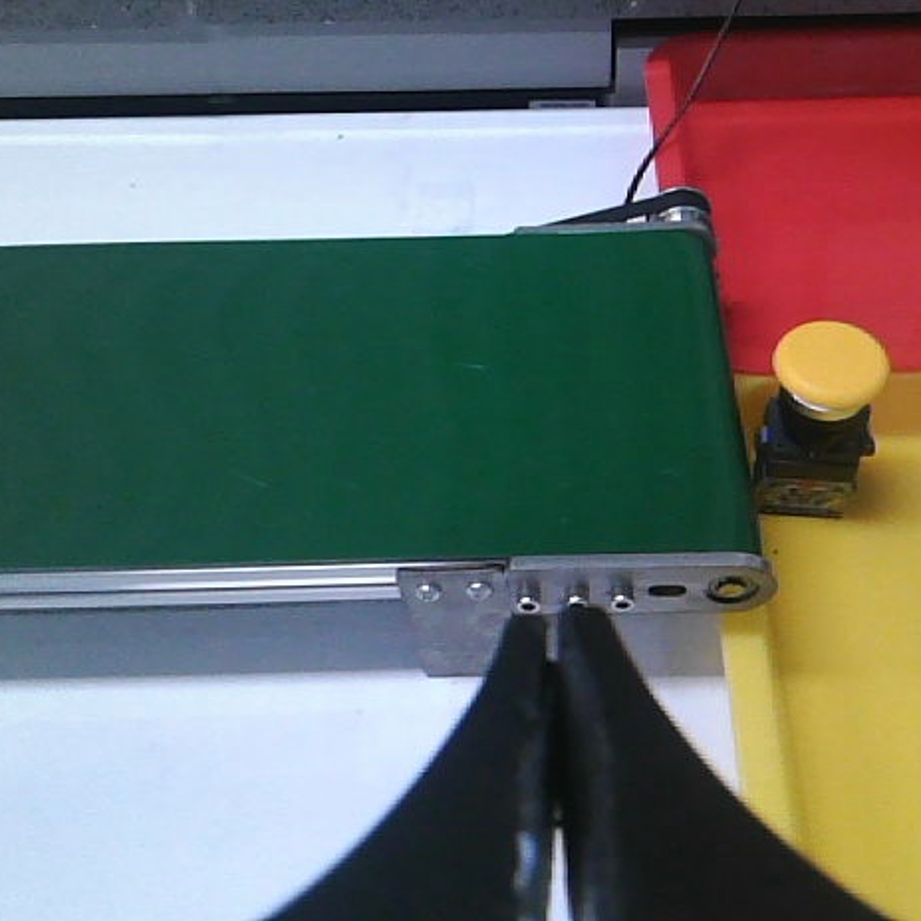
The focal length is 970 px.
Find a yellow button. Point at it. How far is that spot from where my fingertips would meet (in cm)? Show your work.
Where the fingertips would meet: at (576, 689), depth ≈ 11.7 cm
Yellow button: at (828, 364), depth ≈ 32.7 cm
Forward = object depth - fingertip depth = 32.7 - 11.7 = 21.0 cm
Right of the fingertips ≈ 9.0 cm
Down from the fingertips ≈ -5.1 cm
Straight-line distance = √(forward² + right² + down²) = √(21.0² + 9.0² + (-5.1)²) = 23.4 cm
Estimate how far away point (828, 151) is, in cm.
52.9
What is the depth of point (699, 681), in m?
0.341
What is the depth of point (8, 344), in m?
0.355
